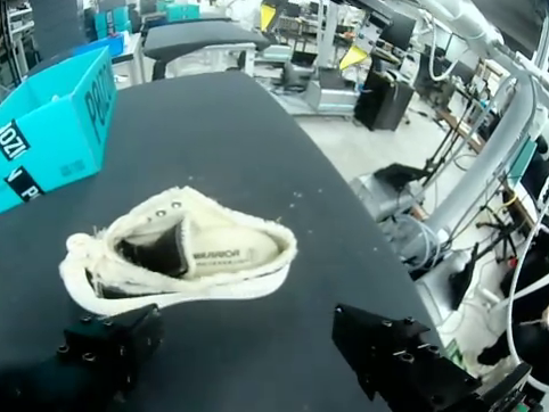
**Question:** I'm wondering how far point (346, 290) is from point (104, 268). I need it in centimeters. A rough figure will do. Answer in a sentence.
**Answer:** The distance separating point (104, 268) and point (346, 290) is roughly 27 centimeters.

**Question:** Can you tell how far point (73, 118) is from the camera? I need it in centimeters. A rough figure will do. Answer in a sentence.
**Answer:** Point (73, 118) is at a depth of 24 centimeters.

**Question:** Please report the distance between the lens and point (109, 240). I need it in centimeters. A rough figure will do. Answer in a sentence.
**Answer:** Point (109, 240) is at a depth of 18 centimeters.

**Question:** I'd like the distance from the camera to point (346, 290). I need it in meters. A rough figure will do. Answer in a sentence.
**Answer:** Point (346, 290) sits 0.28 meters from the camera.

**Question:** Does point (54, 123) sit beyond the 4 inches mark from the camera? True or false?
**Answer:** true

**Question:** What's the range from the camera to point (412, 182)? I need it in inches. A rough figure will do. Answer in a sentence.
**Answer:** Point (412, 182) has a depth from the camera of 46 inches.

